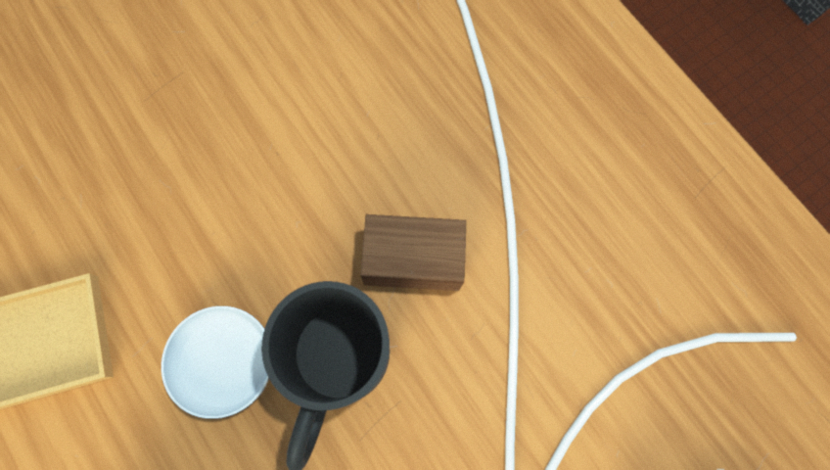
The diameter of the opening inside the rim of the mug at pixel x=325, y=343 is 6 cm.
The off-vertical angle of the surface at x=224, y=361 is 90 deg.
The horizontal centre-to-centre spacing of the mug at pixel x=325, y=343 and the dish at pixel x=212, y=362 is 8 cm.
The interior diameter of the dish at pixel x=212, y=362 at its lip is 7 cm.
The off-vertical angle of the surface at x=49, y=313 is 90 deg.
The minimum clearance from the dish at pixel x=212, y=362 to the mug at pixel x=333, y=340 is 1 cm.
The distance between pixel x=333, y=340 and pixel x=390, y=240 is 8 cm.
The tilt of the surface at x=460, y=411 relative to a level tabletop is 0 deg.
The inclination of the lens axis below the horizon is 75 deg.
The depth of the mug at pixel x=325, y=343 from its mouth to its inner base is 8 cm.
